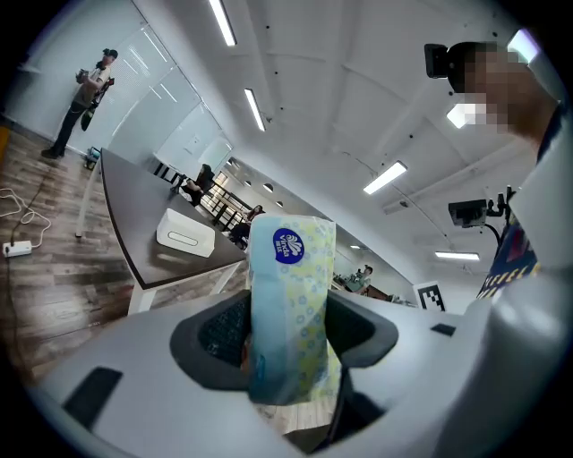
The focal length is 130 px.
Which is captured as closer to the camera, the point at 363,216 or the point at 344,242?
the point at 363,216

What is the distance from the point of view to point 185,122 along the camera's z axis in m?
2.182

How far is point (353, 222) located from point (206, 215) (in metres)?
4.422

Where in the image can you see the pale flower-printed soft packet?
(291, 269)

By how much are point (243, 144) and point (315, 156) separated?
2.511 metres

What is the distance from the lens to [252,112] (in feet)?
10.424

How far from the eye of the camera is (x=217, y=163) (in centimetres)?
385.5

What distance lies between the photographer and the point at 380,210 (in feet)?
12.072

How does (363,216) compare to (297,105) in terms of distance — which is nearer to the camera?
(297,105)

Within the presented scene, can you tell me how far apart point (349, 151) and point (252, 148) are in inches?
122.98

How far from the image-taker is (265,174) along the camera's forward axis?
157.39 inches

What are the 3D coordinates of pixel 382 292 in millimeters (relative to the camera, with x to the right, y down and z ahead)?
(4436, 2980, 5002)

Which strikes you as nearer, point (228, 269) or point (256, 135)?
point (228, 269)

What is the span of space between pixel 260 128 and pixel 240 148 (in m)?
1.624

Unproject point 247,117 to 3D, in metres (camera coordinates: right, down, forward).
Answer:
(-1.163, -3.394, 3.434)

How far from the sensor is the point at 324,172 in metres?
3.906

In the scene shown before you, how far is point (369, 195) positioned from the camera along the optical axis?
3734 mm

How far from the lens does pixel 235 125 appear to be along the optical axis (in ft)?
11.215
